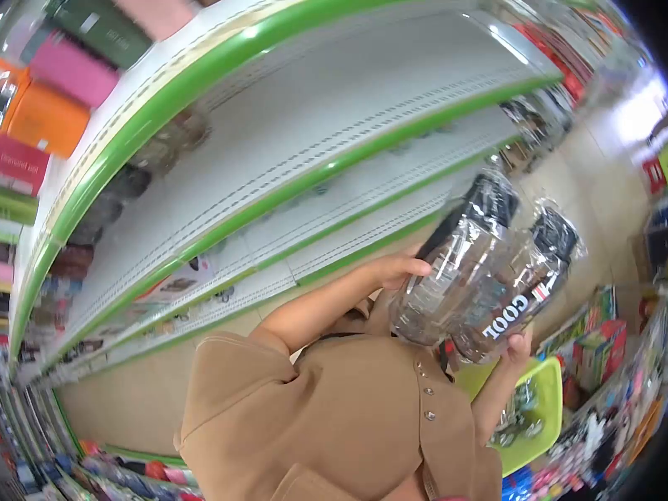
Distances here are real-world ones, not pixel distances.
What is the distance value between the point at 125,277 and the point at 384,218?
1.074 metres

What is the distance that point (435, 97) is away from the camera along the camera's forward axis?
441mm

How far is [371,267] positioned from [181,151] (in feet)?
1.762

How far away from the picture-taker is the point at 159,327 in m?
1.229

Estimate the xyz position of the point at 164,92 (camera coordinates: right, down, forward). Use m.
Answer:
(-0.148, -0.145, 0.160)

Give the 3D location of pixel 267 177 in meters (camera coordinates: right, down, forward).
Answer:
(-0.130, -0.147, 0.485)

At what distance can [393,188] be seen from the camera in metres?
0.852

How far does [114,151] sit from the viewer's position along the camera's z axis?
0.177 meters

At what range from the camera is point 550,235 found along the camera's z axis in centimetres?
22.1

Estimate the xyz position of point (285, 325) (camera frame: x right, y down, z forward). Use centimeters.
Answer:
(-7.1, 11.2, 36.7)

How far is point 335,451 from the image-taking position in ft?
0.477

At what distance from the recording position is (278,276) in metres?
1.248

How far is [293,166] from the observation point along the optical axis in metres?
0.479

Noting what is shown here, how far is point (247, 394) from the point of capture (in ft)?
0.508

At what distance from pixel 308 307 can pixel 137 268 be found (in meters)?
0.506

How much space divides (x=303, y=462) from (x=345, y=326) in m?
0.333
